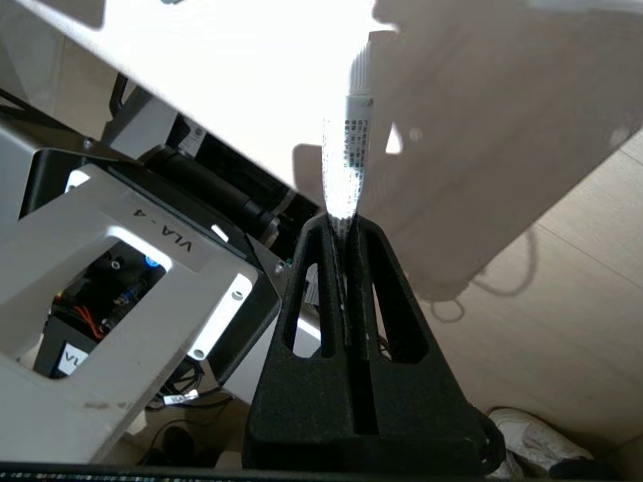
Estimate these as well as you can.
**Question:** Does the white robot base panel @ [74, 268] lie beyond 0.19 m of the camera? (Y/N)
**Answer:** Y

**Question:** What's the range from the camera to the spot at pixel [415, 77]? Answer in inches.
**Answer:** The range from the camera to the spot at pixel [415, 77] is 6 in.

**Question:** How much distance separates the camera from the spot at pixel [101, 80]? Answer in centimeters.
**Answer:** In this image, the depth of the spot at pixel [101, 80] is roughly 104 cm.

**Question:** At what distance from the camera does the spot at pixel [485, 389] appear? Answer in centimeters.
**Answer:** The estimated depth of the spot at pixel [485, 389] from the camera is 122 cm.

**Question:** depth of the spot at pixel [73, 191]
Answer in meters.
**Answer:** The range from the camera to the spot at pixel [73, 191] is 0.36 m.

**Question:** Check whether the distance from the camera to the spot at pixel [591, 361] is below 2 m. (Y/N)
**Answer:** Y

